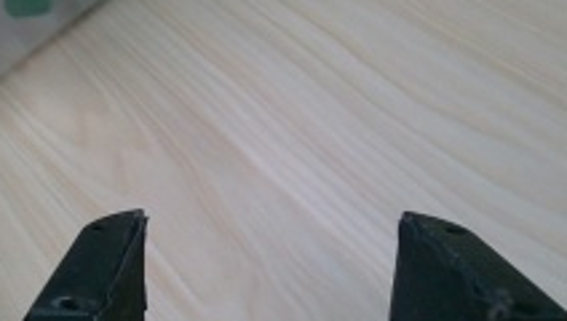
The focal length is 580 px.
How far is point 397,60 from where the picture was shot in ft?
0.979

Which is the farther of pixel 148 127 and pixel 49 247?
pixel 148 127

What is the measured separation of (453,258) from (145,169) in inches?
8.55

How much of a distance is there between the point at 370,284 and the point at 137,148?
133 millimetres

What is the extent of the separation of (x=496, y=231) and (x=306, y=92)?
4.33 inches

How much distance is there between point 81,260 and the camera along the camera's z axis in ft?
0.260

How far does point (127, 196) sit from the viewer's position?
27.4cm

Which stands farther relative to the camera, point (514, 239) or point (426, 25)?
point (426, 25)

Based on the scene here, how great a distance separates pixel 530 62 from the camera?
286mm

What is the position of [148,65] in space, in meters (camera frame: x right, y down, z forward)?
(-0.075, -0.052, 0.321)

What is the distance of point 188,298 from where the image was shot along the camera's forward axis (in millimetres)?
241

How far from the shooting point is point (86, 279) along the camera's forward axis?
2.92 inches

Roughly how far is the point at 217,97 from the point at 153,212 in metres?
0.071

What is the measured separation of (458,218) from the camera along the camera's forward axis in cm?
24.7

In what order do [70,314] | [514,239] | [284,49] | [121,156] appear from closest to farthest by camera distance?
1. [70,314]
2. [514,239]
3. [121,156]
4. [284,49]

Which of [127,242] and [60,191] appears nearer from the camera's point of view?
[127,242]

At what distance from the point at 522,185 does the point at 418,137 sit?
0.156ft

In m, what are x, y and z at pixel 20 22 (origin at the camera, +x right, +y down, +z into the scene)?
(-0.146, -0.076, 0.313)

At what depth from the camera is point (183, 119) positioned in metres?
0.296

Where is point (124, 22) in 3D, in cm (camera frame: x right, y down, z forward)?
(-9.5, -8.1, 34.3)

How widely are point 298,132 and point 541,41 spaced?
12.0 centimetres

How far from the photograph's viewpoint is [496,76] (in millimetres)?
284

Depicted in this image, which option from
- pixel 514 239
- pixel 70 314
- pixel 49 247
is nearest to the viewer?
pixel 70 314
